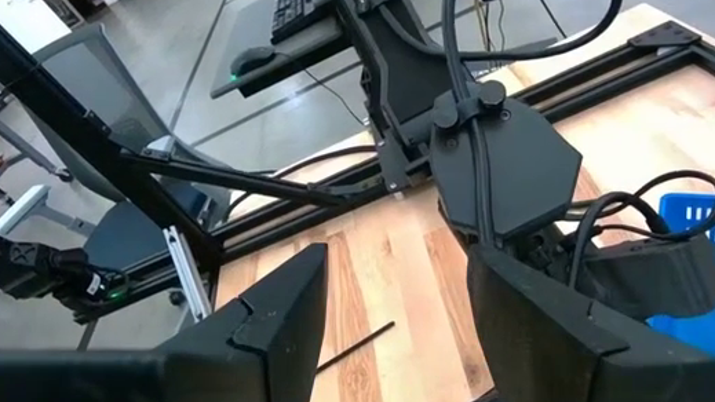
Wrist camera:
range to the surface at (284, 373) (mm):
70
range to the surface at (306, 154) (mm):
2311
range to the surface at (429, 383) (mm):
443
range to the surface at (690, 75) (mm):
555
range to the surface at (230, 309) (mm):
71
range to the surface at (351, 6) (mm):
302
